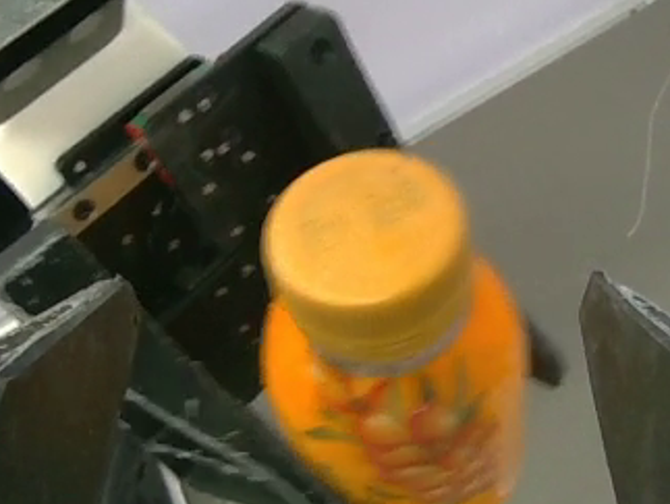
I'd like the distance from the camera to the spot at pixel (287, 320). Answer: 19cm
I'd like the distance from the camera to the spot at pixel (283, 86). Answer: 22cm
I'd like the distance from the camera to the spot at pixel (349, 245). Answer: 15cm
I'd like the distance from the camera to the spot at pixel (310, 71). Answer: 22cm
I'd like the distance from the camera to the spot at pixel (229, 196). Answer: 23cm
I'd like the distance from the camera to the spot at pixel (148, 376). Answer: 20cm
